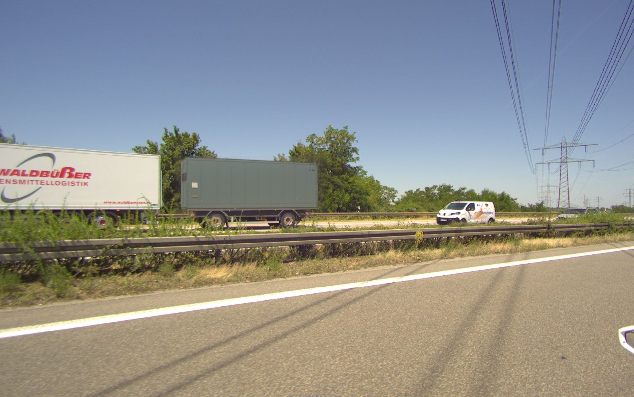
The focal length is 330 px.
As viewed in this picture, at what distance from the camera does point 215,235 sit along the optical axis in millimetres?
6971

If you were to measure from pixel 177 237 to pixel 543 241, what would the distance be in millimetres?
13220

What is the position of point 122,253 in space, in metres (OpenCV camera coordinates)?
(-3.72, 0.96, 6.14)

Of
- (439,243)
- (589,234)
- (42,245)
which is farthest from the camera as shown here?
(589,234)

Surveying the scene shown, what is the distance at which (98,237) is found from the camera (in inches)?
238

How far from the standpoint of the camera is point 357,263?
8085 millimetres

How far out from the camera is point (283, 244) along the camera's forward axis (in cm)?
823

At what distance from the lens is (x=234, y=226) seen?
7546mm

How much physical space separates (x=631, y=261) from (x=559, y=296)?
616cm

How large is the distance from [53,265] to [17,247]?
2.04 feet

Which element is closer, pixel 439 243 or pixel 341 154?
pixel 439 243

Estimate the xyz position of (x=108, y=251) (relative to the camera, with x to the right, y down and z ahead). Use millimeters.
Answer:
(-3885, 888, 5974)

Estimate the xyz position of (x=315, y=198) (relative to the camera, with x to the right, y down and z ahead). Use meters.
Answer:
(-0.27, -0.19, 21.47)

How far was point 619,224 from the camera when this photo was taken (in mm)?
18146

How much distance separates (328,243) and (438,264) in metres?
2.86

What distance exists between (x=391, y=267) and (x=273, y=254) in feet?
9.62

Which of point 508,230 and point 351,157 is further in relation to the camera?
point 351,157

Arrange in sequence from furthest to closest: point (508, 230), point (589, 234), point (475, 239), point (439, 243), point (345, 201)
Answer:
point (345, 201) > point (589, 234) > point (508, 230) > point (475, 239) > point (439, 243)

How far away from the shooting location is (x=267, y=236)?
7706mm

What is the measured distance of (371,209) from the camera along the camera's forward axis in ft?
122

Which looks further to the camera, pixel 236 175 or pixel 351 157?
pixel 351 157

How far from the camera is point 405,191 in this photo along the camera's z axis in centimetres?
4434

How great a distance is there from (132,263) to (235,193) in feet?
42.0
